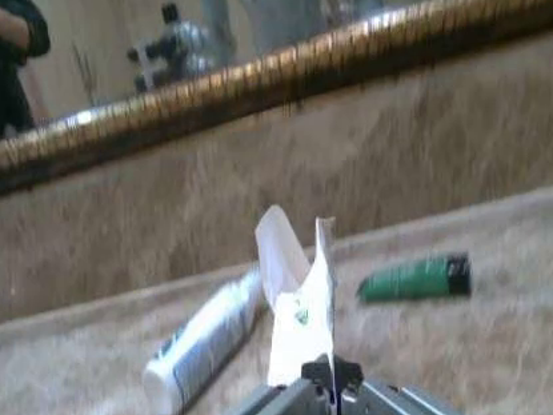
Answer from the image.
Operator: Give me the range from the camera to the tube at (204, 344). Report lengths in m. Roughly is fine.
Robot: 0.36
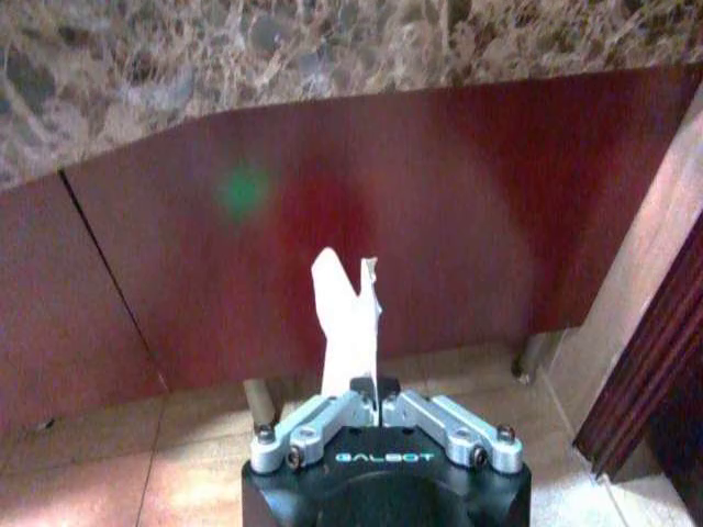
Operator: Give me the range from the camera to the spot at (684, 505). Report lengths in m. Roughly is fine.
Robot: 0.64
